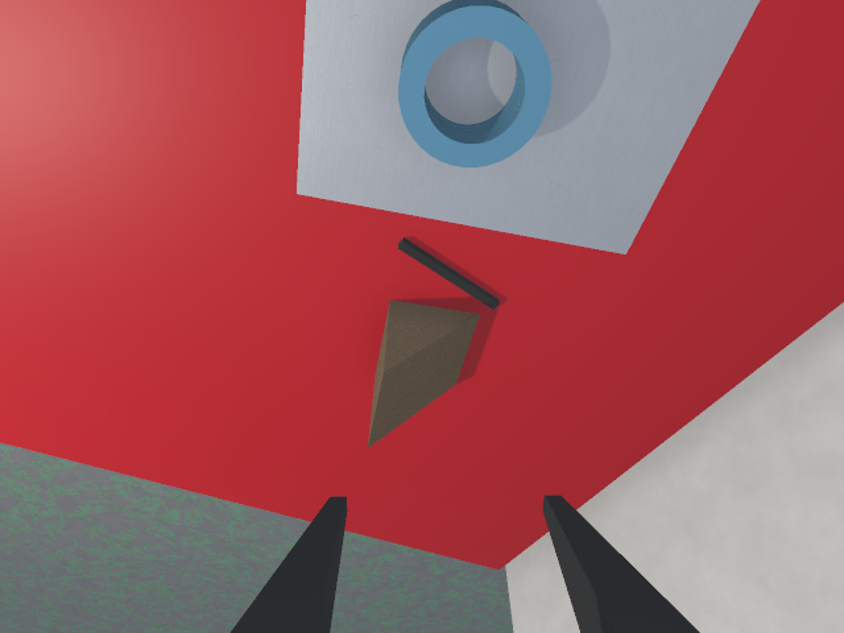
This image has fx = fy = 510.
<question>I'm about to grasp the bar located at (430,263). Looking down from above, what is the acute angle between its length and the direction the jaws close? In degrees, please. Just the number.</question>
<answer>36</answer>
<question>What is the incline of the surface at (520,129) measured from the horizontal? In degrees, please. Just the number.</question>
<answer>1</answer>
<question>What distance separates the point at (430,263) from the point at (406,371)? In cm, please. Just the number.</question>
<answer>11.3</answer>
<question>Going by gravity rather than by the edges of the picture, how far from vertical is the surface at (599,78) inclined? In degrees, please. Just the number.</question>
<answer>90</answer>
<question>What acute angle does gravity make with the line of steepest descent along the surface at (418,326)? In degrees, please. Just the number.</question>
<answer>0</answer>
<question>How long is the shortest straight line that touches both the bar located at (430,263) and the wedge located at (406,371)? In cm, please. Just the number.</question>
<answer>1.9</answer>
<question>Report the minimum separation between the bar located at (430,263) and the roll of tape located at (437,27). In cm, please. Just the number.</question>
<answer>10.4</answer>
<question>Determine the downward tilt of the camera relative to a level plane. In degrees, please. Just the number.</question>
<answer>51</answer>
